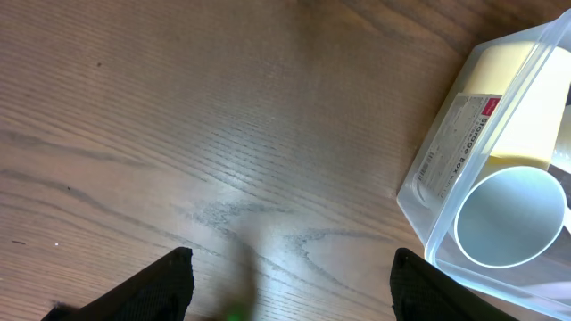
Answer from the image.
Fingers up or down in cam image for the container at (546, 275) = down
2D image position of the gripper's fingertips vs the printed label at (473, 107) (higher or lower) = lower
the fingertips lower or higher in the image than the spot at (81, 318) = higher
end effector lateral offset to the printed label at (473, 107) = right 0.135 m
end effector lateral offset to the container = right 0.280 m
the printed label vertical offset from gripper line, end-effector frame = up 0.015 m
